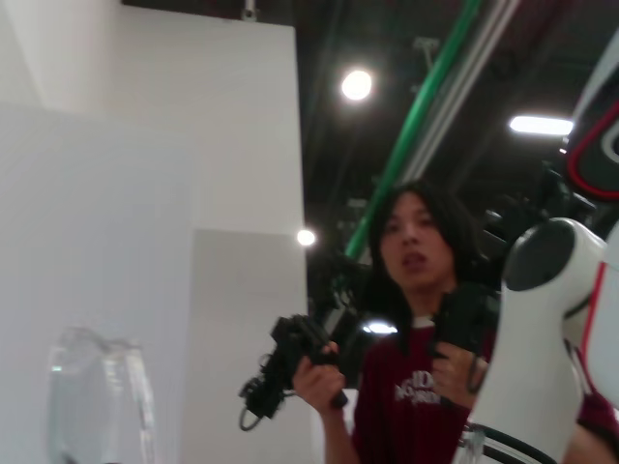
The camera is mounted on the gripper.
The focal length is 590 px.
> Estimate, in the real 3D scene, the distance from the surface at [78, 443] to the surface at [168, 85]. No need to be exact. Tell me briefly.
~1.9 meters
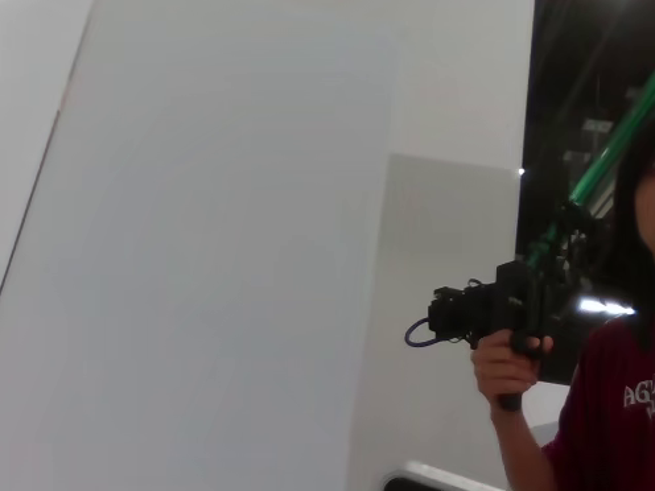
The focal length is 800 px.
> Estimate, in the real 3D scene, the distance from the surface at [330, 116] to the surface at [583, 111]. No need to be exact. Tell me briefly.
~4.5 meters
